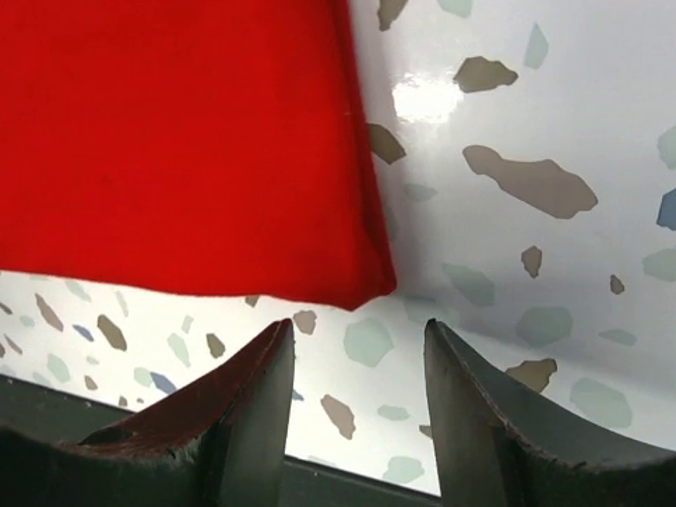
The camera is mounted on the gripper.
Of the surface at (504,383) and the surface at (537,106), the one in front from the camera's view is the surface at (504,383).
Of the surface at (91,0) and the surface at (66,122), the camera is closer to the surface at (91,0).
Measured from the camera, the surface at (105,320) is 24.0 cm away.
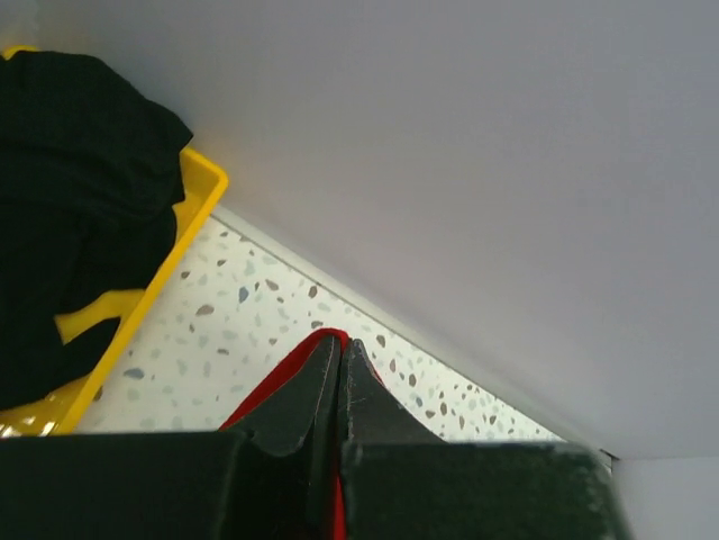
Of the surface at (270,336) and the surface at (374,135), the one in front from the camera's view is the surface at (374,135).
Measured from the camera, the surface at (253,491) is 4.1 cm away.
